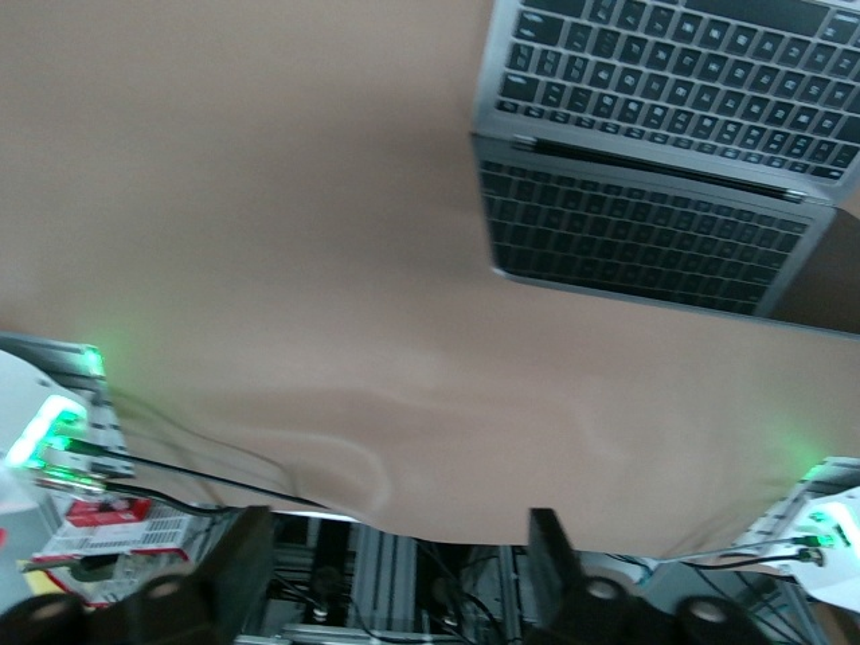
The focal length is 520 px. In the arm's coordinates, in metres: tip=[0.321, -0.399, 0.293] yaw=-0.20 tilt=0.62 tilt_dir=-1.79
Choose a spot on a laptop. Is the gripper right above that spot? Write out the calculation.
Laptop: pixel (659, 148)
Spot straight below the gripper: (422, 154)
Offset right in the image ~ 0.174 m
Offset up in the image ~ 0.003 m
Image right, in the arm's axes = (cos(yaw), sin(yaw)) = (cos(-0.20), sin(-0.20)) = (0.980, -0.199)
Image up, in the arm's axes = (-sin(yaw), cos(yaw)) = (0.199, 0.980)
Move = offset right * image right + offset up * image up = 0.174 * (0.980, -0.199) + 0.003 * (0.199, 0.980) = (0.171, -0.032) m
New position = tip + move = (0.321, -0.399) + (0.171, -0.032) = (0.492, -0.431) m
Length of the move = sqrt(0.171**2 + (-0.032)**2) = 0.174 m
Lined up (within 0.02 m)? 0.174 >= 0.02, so no
